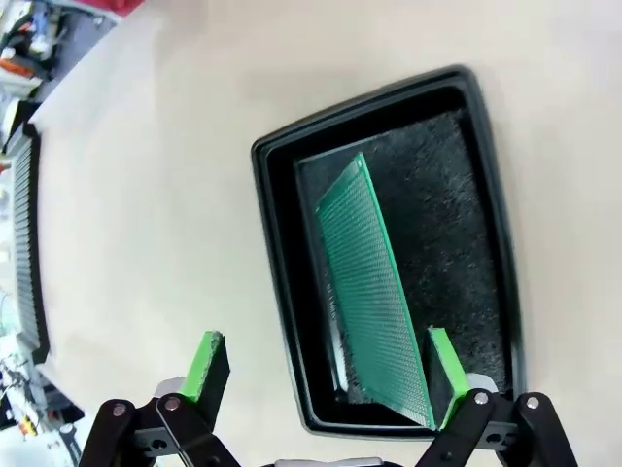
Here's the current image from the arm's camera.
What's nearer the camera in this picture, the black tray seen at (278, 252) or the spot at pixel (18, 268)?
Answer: The black tray seen at (278, 252)
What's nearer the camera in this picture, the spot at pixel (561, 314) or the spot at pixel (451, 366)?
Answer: The spot at pixel (451, 366)
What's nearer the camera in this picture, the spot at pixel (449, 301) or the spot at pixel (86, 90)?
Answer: The spot at pixel (449, 301)
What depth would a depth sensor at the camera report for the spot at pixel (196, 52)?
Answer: Approximately 0.287 meters
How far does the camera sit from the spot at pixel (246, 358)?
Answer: Approximately 0.271 meters
